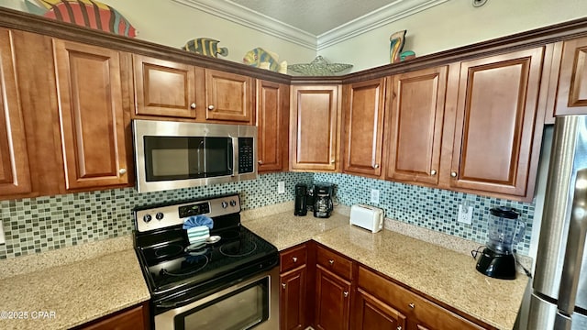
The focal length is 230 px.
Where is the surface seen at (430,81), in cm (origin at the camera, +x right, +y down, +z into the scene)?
(88, -54, 148)

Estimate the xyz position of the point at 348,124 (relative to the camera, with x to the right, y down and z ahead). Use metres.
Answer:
(0.47, -0.35, 1.98)

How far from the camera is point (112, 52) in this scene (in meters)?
1.25

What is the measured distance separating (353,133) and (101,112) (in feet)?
5.56

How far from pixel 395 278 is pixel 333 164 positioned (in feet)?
3.29

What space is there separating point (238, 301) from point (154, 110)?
4.30 feet

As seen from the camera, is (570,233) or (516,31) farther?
(516,31)

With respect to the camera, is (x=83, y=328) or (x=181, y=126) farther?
(x=181, y=126)

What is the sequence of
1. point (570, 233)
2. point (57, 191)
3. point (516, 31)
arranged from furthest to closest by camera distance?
point (516, 31)
point (57, 191)
point (570, 233)

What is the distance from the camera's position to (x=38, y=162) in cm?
112

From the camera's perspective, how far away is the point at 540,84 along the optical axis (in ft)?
3.66

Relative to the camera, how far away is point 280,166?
6.75ft

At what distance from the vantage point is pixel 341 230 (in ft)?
6.69

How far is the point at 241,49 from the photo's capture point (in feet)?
6.91

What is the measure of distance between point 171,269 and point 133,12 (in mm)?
1727

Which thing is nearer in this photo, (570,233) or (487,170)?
(570,233)

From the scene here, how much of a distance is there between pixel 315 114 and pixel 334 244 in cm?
110

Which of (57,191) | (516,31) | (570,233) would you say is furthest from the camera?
(516,31)

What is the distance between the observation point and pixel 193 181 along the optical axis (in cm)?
150

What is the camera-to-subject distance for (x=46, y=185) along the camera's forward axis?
3.78 feet

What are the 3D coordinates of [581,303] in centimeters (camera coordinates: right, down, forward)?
(116, 56, 93)

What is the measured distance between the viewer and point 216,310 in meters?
1.41

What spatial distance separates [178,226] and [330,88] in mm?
1673
